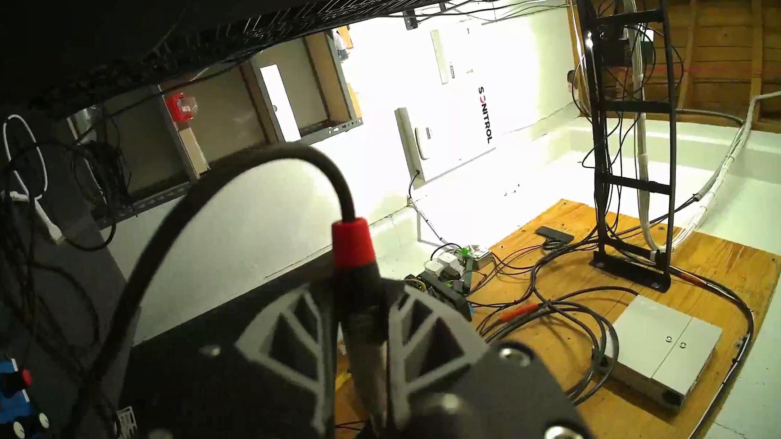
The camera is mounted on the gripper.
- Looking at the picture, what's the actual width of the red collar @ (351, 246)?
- approximately 1.3 cm
